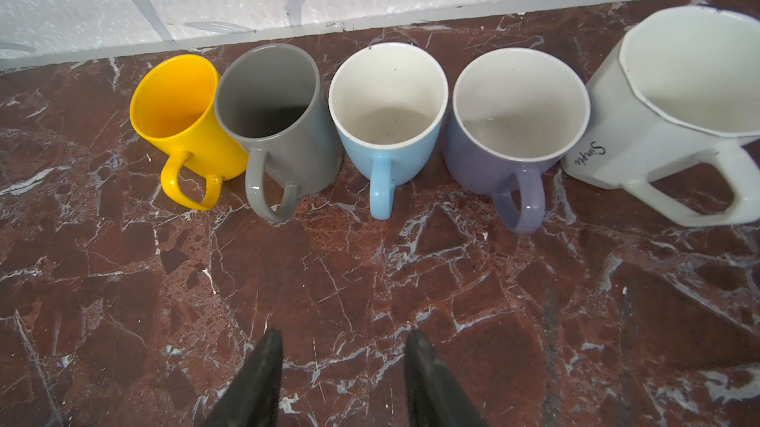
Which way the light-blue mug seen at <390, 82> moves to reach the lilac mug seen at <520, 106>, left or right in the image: right.
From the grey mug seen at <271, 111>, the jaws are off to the right as seen in the photo.
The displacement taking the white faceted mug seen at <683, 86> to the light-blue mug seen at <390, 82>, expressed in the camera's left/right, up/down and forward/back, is 19.8cm to the left, 1.4cm up and 4.1cm forward.
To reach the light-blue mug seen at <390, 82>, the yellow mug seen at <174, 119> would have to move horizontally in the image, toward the right.
